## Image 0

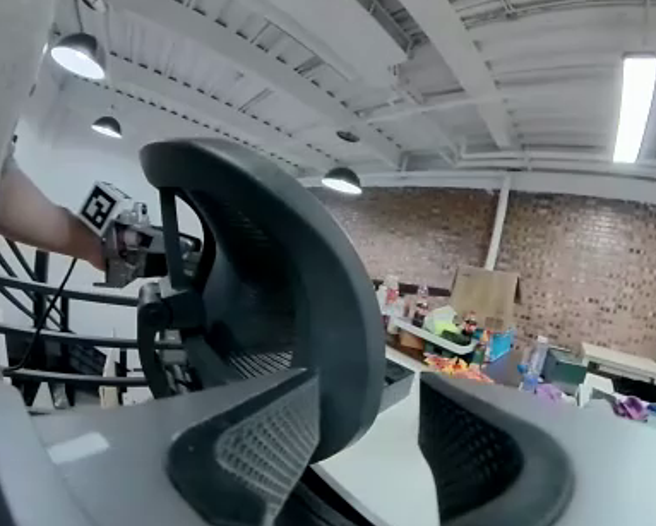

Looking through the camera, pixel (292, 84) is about 9 feet away.
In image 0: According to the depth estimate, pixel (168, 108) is 15 feet from the camera.
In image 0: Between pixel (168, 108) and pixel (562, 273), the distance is 24 feet.
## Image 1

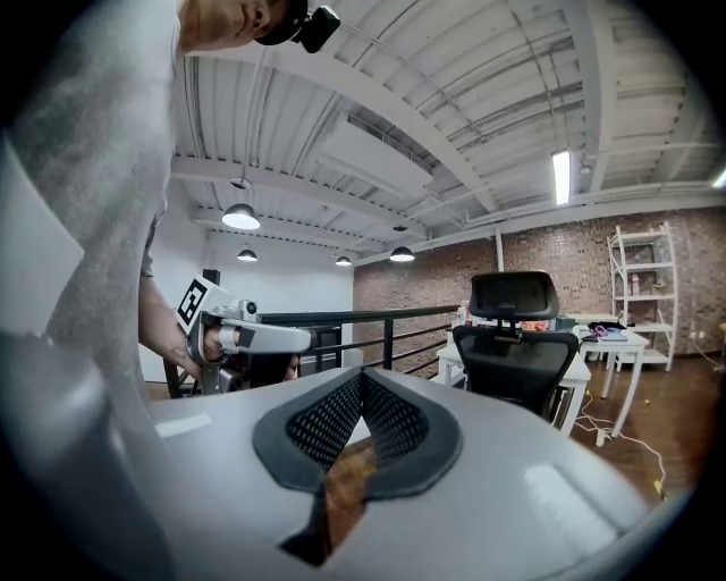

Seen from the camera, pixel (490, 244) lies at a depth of 10 feet.
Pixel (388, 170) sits 7 feet from the camera.
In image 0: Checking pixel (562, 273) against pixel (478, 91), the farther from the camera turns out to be pixel (562, 273).
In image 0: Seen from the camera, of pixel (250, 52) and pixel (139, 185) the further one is pixel (139, 185).
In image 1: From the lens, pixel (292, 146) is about 6 feet away.
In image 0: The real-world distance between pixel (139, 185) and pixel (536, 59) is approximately 22 feet.
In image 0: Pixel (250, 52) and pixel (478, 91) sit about 8 feet from each other.
